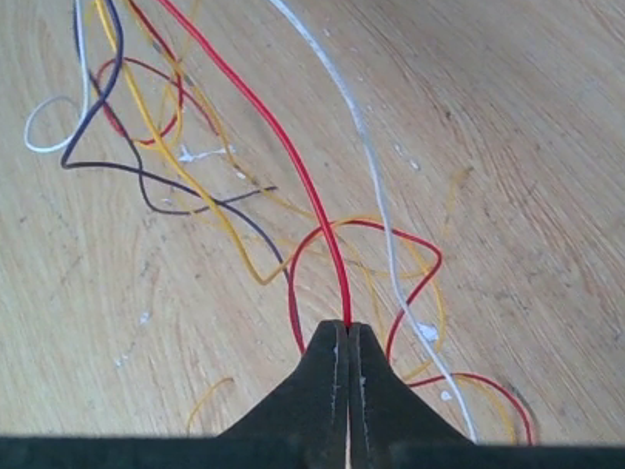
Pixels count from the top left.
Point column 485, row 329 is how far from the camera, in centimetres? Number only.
30.9
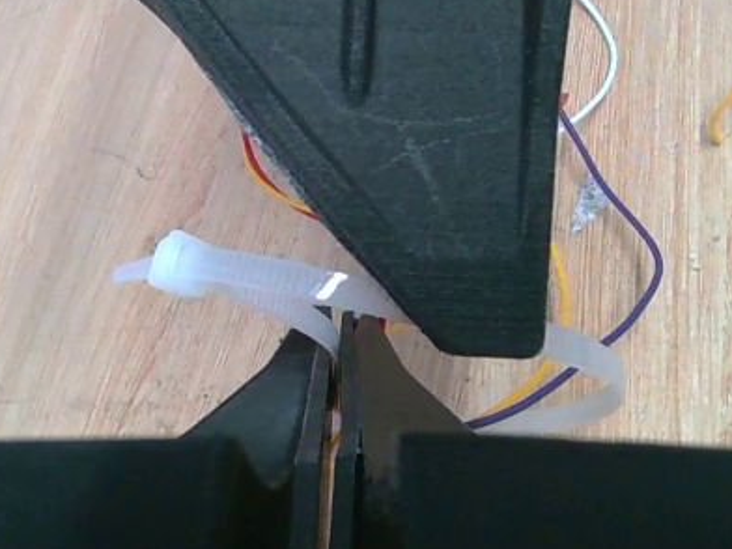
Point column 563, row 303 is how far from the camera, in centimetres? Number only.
20.4
